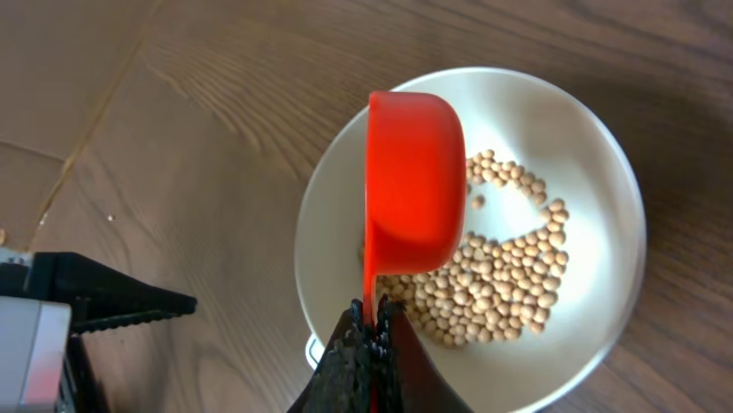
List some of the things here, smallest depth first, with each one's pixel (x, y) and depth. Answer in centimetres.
- white bowl: [528, 121]; 18.9 cm
- beige round bead: [541, 316]; 19.1 cm
- beige round bead: [545, 301]; 19.2 cm
- beige round bead: [551, 283]; 19.3 cm
- beige round bead: [557, 239]; 19.8 cm
- beige round bead: [493, 317]; 20.0 cm

